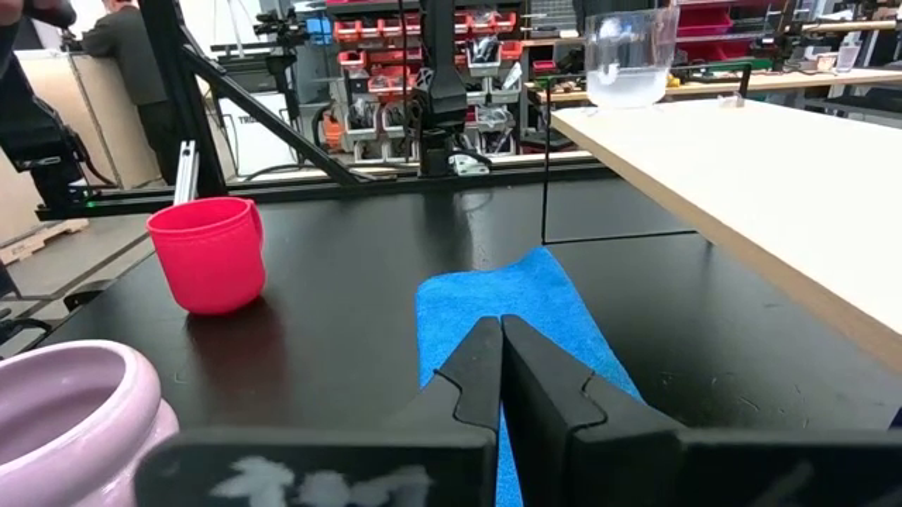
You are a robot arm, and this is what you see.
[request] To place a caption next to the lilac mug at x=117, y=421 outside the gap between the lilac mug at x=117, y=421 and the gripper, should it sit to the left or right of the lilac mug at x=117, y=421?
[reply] left
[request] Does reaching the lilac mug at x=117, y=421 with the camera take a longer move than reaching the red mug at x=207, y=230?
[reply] no
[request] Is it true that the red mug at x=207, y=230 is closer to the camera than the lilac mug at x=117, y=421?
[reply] no
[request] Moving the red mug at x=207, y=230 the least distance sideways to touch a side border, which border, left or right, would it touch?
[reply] left
